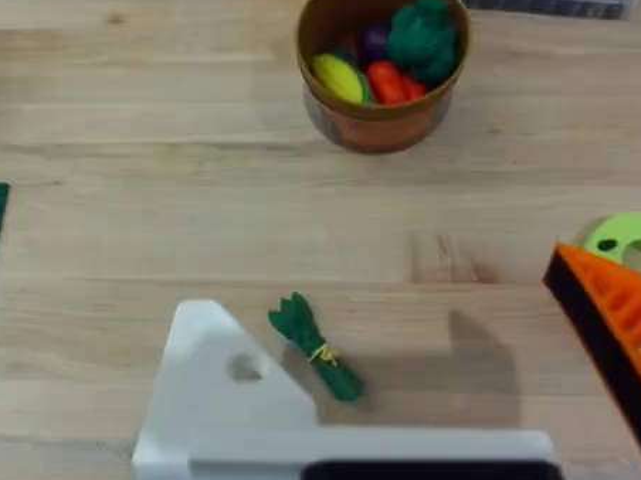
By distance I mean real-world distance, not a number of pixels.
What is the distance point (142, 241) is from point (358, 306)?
208 mm

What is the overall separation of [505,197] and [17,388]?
46.4cm

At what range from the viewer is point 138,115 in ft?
1.70

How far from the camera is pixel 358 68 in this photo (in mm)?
477

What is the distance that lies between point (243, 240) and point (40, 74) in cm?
29.2

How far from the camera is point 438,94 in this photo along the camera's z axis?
0.40 meters

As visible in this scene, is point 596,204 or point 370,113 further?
point 596,204

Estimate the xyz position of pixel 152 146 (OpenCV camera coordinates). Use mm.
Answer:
(-166, -92, 506)

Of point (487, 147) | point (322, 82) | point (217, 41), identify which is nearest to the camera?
point (322, 82)

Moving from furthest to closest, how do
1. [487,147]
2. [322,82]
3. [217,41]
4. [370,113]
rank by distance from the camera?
1. [217,41]
2. [487,147]
3. [322,82]
4. [370,113]

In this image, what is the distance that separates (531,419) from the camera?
0.41 metres

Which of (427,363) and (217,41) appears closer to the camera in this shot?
(427,363)

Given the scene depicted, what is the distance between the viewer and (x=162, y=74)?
0.53 meters

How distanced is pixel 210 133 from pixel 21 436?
31.8 centimetres

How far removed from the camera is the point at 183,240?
18.72 inches

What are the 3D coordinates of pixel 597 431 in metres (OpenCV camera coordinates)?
(0.218, 0.151, 0.410)

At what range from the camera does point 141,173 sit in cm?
49.8

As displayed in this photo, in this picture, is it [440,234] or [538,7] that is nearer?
[440,234]

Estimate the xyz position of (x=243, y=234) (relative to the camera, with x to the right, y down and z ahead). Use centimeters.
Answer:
(-7.1, -0.5, 47.4)

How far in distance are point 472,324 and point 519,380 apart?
0.06 meters

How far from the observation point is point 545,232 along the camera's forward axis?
459 mm

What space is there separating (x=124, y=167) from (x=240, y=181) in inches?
4.61

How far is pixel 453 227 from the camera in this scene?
0.47 metres
